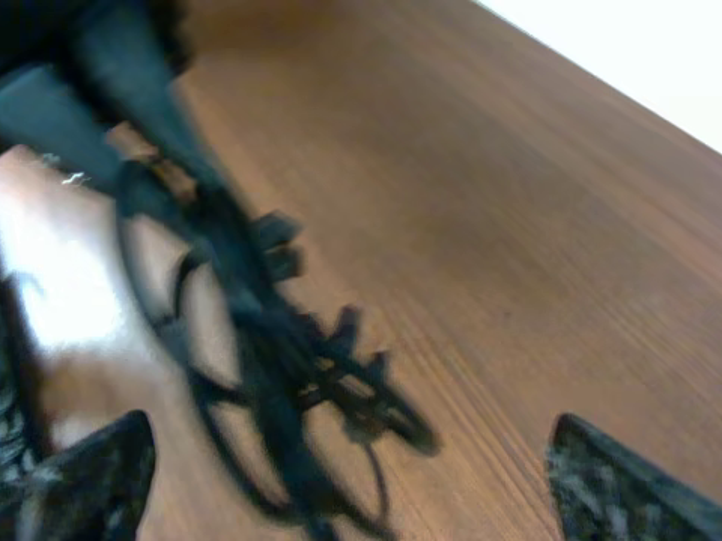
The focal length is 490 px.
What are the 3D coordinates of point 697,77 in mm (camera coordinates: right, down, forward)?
(357, -206, 520)

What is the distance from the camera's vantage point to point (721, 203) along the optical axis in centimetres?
50.7

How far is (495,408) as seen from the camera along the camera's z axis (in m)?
0.421

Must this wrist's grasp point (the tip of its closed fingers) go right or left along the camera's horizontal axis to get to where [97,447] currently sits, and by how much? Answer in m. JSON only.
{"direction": "left", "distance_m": 0.041}

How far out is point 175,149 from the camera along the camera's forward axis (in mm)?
148

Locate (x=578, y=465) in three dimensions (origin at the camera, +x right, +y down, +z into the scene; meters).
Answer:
(0.040, 0.036, 0.090)

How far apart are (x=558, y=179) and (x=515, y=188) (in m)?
0.050

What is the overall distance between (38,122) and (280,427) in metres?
0.107

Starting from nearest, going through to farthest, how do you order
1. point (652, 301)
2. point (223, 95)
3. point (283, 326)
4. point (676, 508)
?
point (676, 508), point (283, 326), point (652, 301), point (223, 95)

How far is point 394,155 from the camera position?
58.7cm

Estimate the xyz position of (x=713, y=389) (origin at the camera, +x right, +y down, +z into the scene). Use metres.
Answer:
(0.296, 0.100, 0.412)

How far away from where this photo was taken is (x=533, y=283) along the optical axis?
0.481 metres

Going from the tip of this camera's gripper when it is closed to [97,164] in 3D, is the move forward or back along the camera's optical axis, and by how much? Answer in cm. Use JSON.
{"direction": "forward", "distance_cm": 4.5}

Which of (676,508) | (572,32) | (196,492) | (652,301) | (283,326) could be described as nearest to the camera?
(676,508)

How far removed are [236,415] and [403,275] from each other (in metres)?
0.209

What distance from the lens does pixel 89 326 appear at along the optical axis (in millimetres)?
506

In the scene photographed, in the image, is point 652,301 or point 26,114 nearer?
point 26,114

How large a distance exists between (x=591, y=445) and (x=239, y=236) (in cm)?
10.4

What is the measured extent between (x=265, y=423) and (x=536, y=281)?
1.331 ft

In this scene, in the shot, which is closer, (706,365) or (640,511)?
(640,511)

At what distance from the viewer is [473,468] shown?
0.399 meters

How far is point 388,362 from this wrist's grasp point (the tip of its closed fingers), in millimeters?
362

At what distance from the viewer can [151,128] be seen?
0.475ft

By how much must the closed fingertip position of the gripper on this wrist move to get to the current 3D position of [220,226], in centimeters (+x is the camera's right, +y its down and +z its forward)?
(-4.1, -4.8, 5.3)

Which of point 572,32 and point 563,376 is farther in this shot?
point 572,32

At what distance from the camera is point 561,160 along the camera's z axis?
55.9cm

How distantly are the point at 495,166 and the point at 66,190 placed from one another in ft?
1.755
